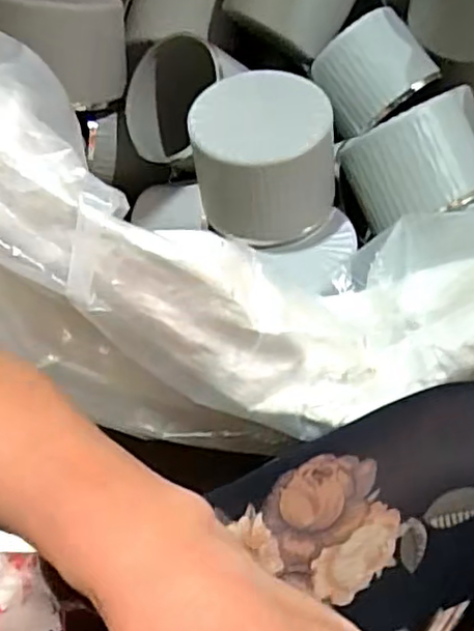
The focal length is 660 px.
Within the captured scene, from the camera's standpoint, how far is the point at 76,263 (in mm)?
359

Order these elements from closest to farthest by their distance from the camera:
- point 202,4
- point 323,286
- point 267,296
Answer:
point 267,296
point 323,286
point 202,4

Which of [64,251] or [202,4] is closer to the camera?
[64,251]

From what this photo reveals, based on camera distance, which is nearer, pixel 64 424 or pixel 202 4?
pixel 64 424

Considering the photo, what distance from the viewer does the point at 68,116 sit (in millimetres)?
412

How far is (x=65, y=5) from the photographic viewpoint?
53.9 centimetres

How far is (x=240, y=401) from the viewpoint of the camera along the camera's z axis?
1.330ft

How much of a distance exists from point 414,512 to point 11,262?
24.2 centimetres

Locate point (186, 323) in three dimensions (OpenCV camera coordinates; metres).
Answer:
(-0.029, 0.005, 0.381)

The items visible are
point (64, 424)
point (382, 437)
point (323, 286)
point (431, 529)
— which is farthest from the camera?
point (323, 286)

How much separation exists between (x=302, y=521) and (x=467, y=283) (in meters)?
0.19

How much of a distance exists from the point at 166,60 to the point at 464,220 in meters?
0.30

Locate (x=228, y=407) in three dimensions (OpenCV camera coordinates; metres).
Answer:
(-0.005, 0.057, 0.408)

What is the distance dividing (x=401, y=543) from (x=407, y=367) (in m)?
0.12

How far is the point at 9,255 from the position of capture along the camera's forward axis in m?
0.35

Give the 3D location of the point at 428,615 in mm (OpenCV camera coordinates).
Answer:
(97, 152, 320)

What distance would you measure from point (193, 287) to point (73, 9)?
30.1 cm

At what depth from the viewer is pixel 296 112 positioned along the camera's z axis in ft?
1.51

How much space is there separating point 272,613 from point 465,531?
14.0cm

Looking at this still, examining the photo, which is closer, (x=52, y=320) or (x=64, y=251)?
(x=64, y=251)

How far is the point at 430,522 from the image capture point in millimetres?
320

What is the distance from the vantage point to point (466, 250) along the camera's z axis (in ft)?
1.40

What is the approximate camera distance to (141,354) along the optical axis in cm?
39.0
